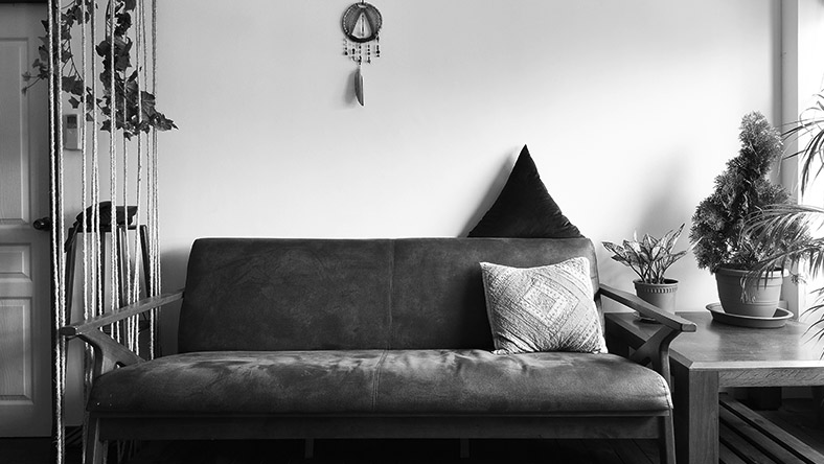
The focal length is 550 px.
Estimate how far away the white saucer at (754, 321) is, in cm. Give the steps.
Endpoints: (706, 309), (793, 316)
Actual span ≈ 37.1 cm
Apparent span = √((793 - 706)² + (316 - 309)²) = 87 px
Depth = focal length × actual span / apparent span = 550 × 37.1 / 87 = 234.5 cm
